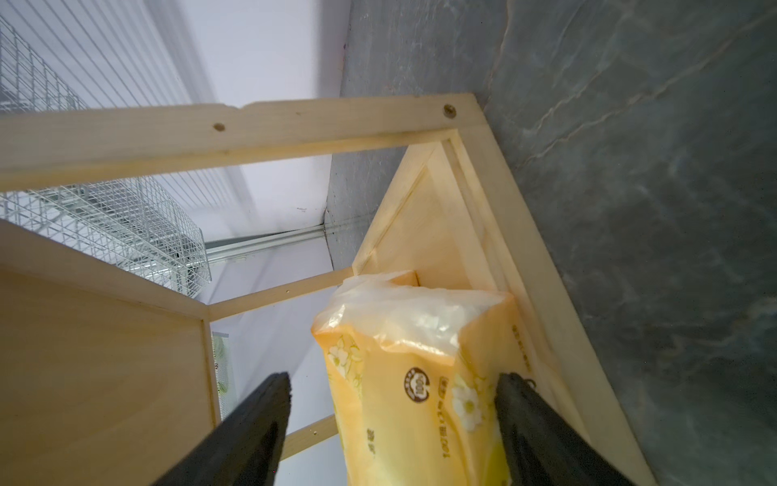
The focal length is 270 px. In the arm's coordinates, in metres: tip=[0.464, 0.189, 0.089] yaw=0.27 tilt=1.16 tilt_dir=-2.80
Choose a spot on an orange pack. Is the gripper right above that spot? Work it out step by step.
Orange pack: at (420, 399)
Spot straight below the gripper: (420, 379)
Gap right in the image ≈ 0.002 m
Gap up in the image ≈ -0.007 m
Image right, in the arm's axes = (cos(yaw), sin(yaw)) = (cos(0.27), sin(0.27)) = (0.964, 0.267)
Image up, in the arm's axes = (-sin(yaw), cos(yaw)) = (-0.267, 0.964)
Move = gap right × image right + gap up × image up = 0.002 × (0.964, 0.267) + (-0.007) × (-0.267, 0.964) = (0.004, -0.006) m
Target = tip + move = (0.464, 0.189) + (0.004, -0.006) = (0.468, 0.183) m
Distance to move = √(0.004² + (-0.006)²) = 0.007 m
Lined up (within 0.02 m)? 0.007 < 0.02, so yes
